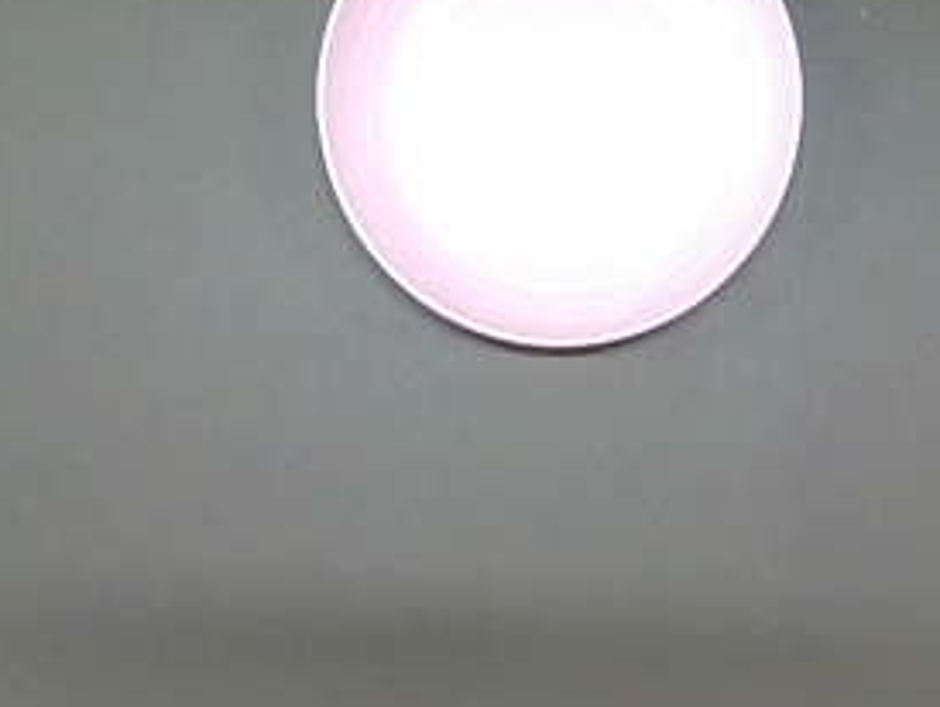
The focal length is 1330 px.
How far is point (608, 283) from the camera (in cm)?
55.9
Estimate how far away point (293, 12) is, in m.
0.551
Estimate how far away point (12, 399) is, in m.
0.569
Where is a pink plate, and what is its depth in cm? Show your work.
Pixel: (564, 97)
Endpoints: (317, 99), (801, 99)
Size in the image = 801 - 317 = 484 px
Physical size ~ 19.6 cm
Distance = focal length * physical size / size in the image = 1330 * 19.6 / 484 = 53.9 cm
